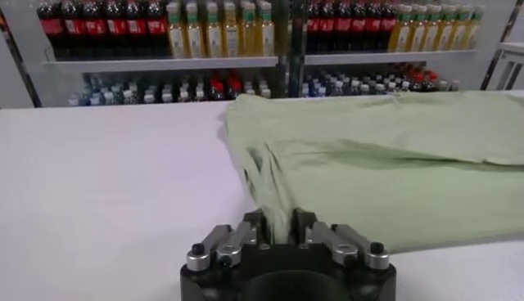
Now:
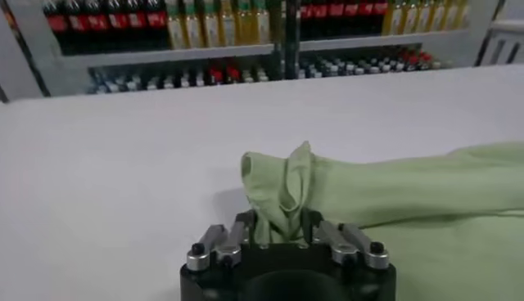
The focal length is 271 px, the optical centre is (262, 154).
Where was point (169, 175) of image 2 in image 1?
[162, 224]
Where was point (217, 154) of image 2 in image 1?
[222, 195]
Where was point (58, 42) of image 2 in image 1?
[52, 46]
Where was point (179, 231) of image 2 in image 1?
out of view
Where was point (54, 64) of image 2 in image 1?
[46, 69]
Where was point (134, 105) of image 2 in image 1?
[126, 125]
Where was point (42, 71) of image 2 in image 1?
[32, 76]
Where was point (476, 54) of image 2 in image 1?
[484, 75]
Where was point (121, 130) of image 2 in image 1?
[108, 157]
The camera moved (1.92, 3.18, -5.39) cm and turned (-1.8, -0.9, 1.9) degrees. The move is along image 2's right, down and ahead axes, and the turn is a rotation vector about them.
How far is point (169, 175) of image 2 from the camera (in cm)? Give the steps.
Match in image 1: (162, 224)
Lens distortion: small
With the camera's turn undone = (162, 224) rotated by (1.8, 0.9, -1.9) degrees = (170, 218)
Shift in y = 218 - 175 = 43 px
Pixels from centre = 218 - 154 = 64 px
Depth = (focal length * move down - pixels from centre * move ahead) / shift = (271 * 3.18 - 64 * (-5.39)) / 43 = (861.78 - (-344.96)) / 43 = 1206.74 / 43 = 28.1 cm
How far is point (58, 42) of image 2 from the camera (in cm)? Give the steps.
Match in image 1: (52, 46)
Lens distortion: small
With the camera's turn undone = (52, 46) rotated by (1.8, 0.9, -1.9) degrees = (53, 44)
Shift in x = 53 - 58 = -5 px, too small to triangulate
Depth ≈ 105.9 cm
